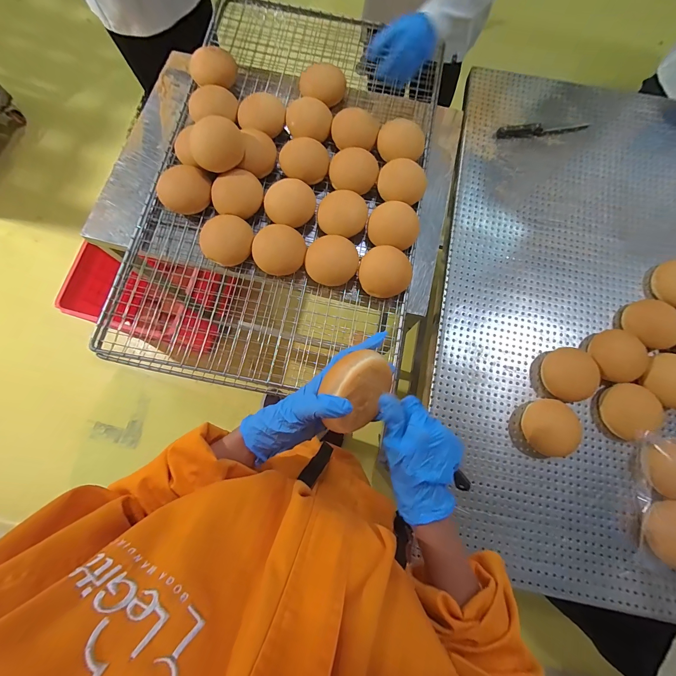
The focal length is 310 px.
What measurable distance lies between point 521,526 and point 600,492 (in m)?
0.16

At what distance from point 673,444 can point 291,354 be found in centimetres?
68.7

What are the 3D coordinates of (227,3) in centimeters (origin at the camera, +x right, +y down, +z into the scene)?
(-26.1, -79.1, 73.3)

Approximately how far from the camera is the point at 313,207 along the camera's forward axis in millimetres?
616

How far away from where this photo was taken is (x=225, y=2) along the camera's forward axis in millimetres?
733

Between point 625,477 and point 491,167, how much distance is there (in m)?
0.66

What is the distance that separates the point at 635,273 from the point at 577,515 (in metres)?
0.50

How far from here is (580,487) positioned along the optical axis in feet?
1.79

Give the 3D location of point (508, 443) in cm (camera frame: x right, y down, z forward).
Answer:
(30.6, 19.0, 55.8)

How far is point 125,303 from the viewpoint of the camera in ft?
1.92

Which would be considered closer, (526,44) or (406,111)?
(406,111)

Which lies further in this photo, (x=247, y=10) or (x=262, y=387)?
(x=247, y=10)

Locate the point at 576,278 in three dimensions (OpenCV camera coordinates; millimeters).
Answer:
(496, -124, 645)

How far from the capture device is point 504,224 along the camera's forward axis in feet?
2.16

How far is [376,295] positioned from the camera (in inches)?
22.97

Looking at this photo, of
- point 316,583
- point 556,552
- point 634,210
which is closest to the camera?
point 316,583

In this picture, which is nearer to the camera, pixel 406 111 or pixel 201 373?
pixel 201 373

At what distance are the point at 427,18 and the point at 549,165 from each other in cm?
39.9

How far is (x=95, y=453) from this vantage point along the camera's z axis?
4.400 ft

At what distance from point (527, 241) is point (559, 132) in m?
0.29

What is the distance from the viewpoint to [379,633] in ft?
0.78

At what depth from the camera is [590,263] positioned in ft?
2.15

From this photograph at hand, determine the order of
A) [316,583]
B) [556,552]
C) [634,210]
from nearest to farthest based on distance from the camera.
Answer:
[316,583]
[556,552]
[634,210]
